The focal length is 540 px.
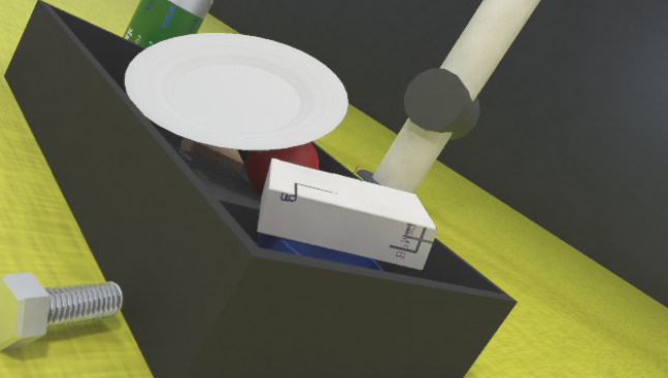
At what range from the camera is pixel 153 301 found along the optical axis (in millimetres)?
246

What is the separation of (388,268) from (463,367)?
10.3cm

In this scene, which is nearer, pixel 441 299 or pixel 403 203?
pixel 441 299

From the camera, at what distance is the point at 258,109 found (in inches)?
17.92

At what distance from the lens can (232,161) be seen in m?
0.521

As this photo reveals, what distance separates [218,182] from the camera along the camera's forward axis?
0.422m

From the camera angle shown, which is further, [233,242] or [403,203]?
[403,203]

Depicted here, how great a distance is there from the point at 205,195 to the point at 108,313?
0.220 feet

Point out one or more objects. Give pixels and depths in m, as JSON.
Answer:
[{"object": "bolt", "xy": [32, 308], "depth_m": 0.197}, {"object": "plate", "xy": [236, 91], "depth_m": 0.470}, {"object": "box", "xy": [345, 215], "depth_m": 0.343}]

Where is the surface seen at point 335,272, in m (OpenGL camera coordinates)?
(0.001, -0.038, -0.247)

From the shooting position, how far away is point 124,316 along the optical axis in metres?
0.259

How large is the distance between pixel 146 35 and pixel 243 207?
27.5cm

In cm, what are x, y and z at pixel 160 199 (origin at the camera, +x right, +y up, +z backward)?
(-8.4, -0.5, -26.1)

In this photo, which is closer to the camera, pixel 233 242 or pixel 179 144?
pixel 233 242

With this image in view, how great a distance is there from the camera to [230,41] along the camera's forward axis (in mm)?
518

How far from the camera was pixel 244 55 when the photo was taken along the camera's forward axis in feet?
1.680

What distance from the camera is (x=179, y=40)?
0.496m

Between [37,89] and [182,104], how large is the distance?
0.108m
